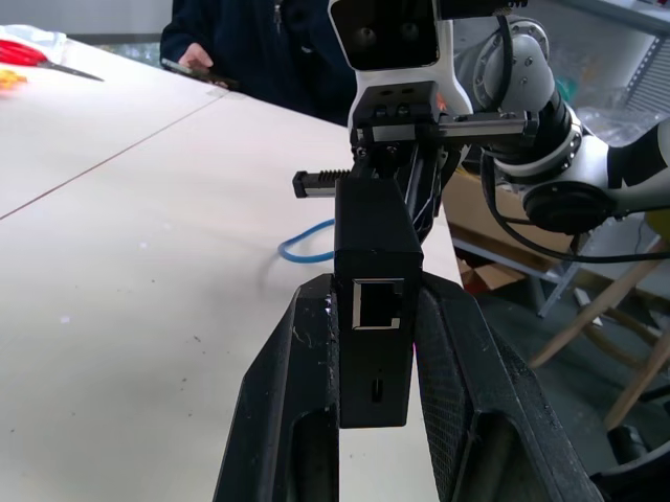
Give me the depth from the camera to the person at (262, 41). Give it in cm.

~86.0 cm

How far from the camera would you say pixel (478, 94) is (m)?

~0.252 m

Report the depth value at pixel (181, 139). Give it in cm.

~48.6 cm

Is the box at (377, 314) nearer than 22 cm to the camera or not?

Yes

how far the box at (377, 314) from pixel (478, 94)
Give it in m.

~0.209 m

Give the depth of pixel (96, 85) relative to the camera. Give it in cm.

~54.8 cm

